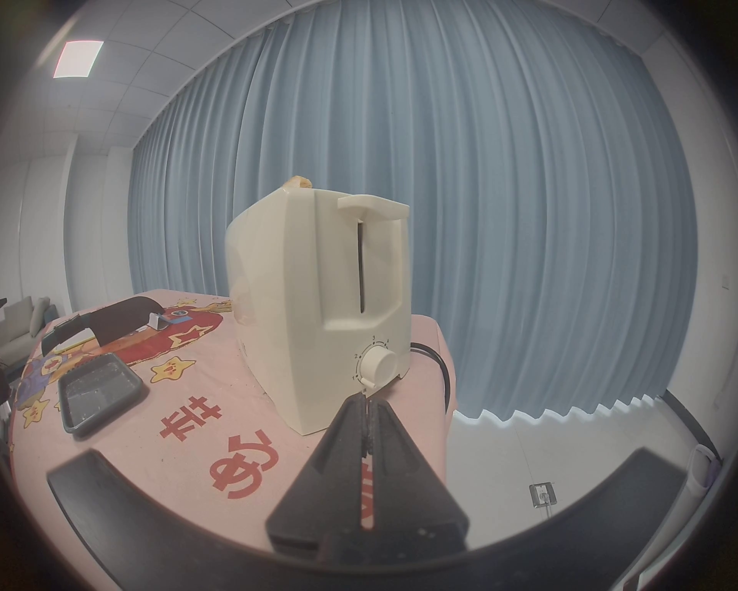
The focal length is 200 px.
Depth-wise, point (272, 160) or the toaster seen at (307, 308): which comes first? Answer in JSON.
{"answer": "toaster seen at (307, 308)"}
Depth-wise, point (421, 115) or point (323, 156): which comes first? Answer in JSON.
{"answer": "point (421, 115)"}
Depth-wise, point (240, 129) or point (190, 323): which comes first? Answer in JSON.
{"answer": "point (190, 323)"}
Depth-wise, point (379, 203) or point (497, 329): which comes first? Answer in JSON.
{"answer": "point (379, 203)"}
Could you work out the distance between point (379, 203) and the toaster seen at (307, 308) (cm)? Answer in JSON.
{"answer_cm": 7.0}
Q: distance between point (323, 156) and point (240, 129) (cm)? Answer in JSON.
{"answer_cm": 73.8}
